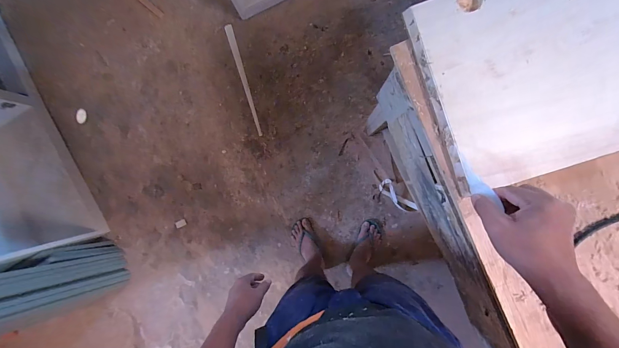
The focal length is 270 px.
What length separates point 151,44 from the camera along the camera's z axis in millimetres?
1328

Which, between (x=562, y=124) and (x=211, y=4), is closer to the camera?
(x=562, y=124)

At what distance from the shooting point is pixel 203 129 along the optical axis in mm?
1325

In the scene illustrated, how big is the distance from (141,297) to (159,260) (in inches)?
9.36

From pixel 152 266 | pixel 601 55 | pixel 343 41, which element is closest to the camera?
pixel 601 55

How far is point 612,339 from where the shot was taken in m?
0.253

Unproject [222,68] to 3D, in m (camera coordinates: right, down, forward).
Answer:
(-0.423, -0.513, 1.311)

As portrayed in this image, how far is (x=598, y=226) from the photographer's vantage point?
1.446ft

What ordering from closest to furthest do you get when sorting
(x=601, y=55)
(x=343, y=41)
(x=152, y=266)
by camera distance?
(x=601, y=55) → (x=343, y=41) → (x=152, y=266)

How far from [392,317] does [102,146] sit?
155.6 centimetres

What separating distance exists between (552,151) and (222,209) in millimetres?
1259

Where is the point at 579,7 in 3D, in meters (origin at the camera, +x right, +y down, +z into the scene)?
(0.420, -0.259, 0.422)

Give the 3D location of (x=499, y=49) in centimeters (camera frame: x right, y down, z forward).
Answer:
(30.2, -19.7, 43.1)

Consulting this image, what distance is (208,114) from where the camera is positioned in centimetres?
131.3

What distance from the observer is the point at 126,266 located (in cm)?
139.5

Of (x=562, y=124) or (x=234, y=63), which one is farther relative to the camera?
(x=234, y=63)

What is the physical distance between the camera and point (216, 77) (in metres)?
1.311

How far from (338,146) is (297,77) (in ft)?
1.270

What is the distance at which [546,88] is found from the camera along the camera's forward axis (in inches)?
16.98

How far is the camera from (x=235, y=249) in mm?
1364

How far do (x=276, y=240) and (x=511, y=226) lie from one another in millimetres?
1129

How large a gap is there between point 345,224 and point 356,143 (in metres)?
0.392

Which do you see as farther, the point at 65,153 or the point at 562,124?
the point at 65,153
